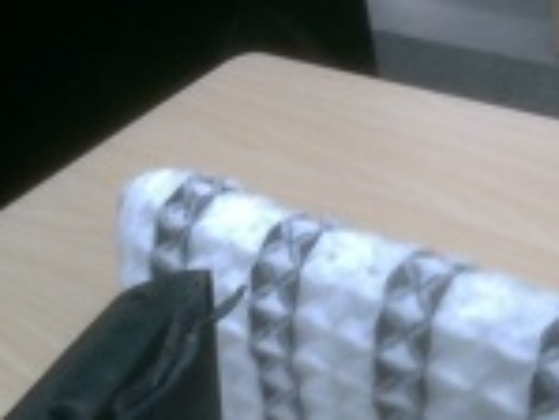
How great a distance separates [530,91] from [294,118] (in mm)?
1234

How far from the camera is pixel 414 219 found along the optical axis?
0.493 m

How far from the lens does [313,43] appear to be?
1.652 m

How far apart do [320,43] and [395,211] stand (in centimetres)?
119.0

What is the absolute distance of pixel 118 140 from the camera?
667mm

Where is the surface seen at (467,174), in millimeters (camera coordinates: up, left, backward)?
(23, -121, -515)

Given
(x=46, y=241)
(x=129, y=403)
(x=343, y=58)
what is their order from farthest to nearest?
(x=343, y=58), (x=46, y=241), (x=129, y=403)

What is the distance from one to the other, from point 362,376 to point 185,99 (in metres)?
0.543

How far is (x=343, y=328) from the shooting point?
171mm

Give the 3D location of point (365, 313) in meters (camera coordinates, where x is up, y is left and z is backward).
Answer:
(-0.021, -0.018, -0.167)

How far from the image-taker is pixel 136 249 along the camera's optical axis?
214 mm

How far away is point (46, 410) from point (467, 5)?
2171 mm

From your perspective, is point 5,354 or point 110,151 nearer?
point 5,354

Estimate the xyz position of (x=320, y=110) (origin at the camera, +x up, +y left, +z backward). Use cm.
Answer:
(7.5, -3.3, -62.4)

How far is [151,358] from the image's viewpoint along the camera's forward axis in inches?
3.21

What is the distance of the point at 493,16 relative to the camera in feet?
6.634

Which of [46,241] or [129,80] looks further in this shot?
[129,80]

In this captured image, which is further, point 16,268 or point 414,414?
point 16,268

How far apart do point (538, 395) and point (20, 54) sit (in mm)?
1296

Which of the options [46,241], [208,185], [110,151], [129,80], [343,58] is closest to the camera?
[208,185]

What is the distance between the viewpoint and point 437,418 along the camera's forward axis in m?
0.160

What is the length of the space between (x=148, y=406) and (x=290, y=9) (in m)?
1.608

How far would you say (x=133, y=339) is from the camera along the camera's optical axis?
8.2 centimetres
